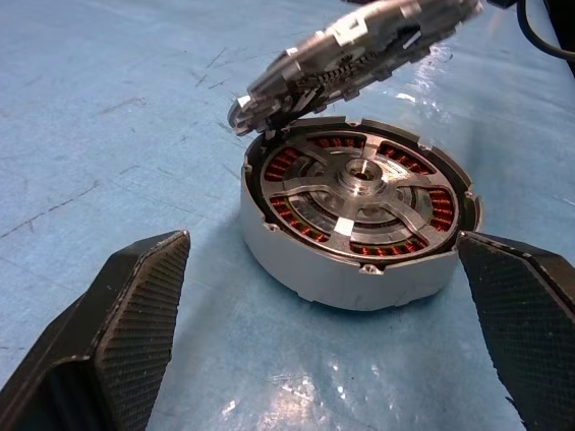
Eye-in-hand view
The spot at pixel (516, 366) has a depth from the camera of 0.078 meters.
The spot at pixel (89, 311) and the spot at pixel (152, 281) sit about 0.015 meters from each other.
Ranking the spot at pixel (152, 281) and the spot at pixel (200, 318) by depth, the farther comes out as the spot at pixel (200, 318).
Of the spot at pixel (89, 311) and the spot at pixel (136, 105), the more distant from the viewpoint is the spot at pixel (136, 105).
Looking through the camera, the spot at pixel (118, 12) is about 0.349 meters away.
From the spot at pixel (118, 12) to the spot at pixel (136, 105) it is 0.178 meters.
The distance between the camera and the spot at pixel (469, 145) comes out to 0.242 meters.
